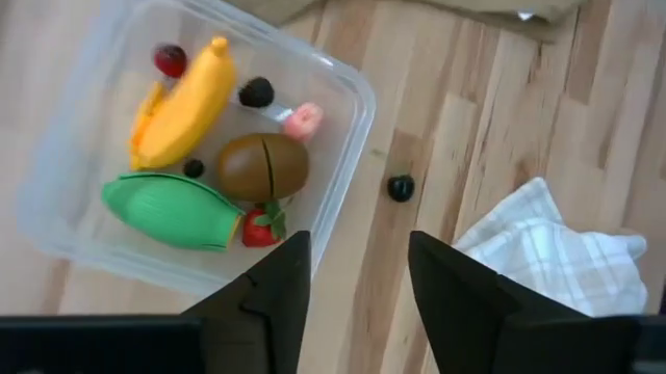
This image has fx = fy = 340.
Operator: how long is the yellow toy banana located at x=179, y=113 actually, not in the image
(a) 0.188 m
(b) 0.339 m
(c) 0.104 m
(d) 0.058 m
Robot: c
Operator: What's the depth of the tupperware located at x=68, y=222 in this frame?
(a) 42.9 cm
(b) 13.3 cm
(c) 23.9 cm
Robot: c
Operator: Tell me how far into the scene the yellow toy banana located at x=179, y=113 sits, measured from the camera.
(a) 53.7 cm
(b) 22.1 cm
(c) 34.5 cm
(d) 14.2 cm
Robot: b
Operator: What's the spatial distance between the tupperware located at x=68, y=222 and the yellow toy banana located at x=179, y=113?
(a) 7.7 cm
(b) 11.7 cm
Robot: b
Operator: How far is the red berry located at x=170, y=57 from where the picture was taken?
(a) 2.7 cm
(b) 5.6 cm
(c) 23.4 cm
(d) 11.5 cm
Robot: c
